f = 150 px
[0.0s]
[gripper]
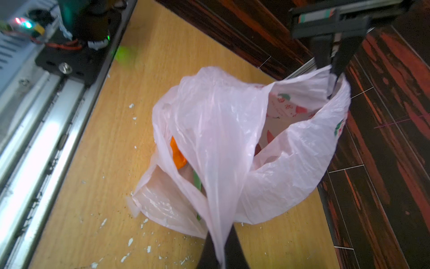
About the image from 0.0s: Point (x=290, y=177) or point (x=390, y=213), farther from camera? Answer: Point (x=390, y=213).
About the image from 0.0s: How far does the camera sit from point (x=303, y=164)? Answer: 19.0 cm.
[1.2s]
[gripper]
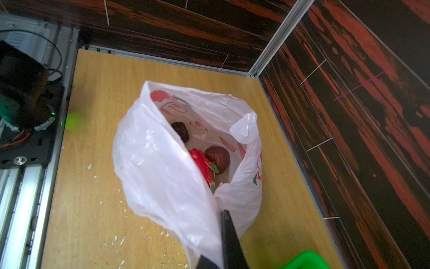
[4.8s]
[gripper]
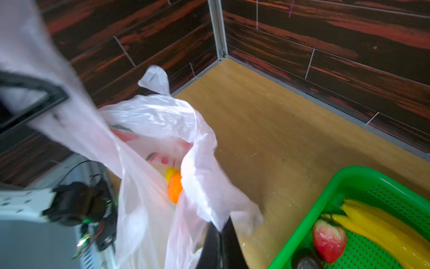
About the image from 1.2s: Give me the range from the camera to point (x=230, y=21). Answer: 57.8 cm.
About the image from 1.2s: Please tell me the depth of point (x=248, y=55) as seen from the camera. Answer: 73.9 cm.
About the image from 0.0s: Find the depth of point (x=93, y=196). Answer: 21.6 cm.
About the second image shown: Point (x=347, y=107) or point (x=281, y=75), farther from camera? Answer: Point (x=281, y=75).
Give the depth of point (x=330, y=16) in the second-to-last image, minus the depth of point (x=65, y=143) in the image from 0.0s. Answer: 28.8 cm.
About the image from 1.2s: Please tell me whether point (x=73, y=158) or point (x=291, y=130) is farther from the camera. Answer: Point (x=291, y=130).
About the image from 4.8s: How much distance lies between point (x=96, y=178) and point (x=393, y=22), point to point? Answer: 90.6 cm.
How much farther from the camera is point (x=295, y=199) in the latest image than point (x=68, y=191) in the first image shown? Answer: 18.9 cm.
